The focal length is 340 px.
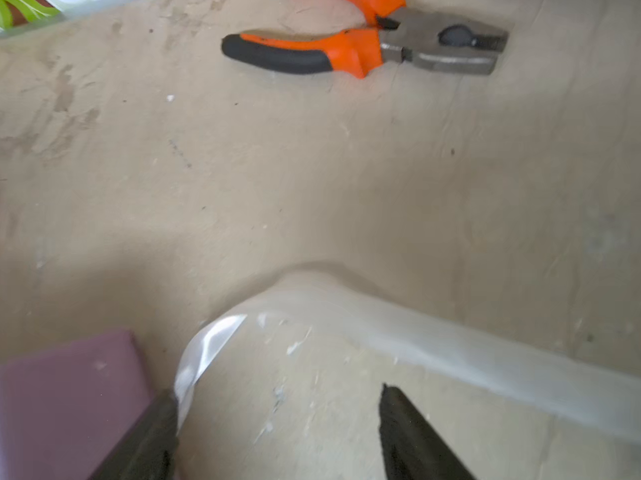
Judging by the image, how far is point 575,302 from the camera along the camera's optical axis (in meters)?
0.148

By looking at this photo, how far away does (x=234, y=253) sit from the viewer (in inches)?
7.51

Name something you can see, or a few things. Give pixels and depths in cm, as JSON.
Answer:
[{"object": "table", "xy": [317, 177], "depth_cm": 18.6}, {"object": "white ribbon", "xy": [473, 353], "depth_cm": 15.4}]

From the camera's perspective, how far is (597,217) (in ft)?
0.499

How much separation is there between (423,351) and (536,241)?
64 millimetres

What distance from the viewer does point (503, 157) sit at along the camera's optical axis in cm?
16.5

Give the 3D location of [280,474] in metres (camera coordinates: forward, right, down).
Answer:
(0.163, -0.020, 0.102)

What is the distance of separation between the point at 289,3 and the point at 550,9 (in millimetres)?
146

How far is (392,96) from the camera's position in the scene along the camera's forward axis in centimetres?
18.4

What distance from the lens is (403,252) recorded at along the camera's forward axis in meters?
0.168

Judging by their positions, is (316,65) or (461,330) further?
(316,65)

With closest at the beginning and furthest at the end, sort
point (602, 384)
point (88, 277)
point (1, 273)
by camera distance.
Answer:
point (602, 384) → point (88, 277) → point (1, 273)

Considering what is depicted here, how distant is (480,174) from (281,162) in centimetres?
10.2

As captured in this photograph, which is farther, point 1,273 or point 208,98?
point 1,273

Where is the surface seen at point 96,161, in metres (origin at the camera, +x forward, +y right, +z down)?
(0.237, -0.174, -0.057)

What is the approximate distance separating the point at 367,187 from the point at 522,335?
3.47 inches

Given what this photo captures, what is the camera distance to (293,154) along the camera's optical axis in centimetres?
19.3

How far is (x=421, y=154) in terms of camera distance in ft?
0.573
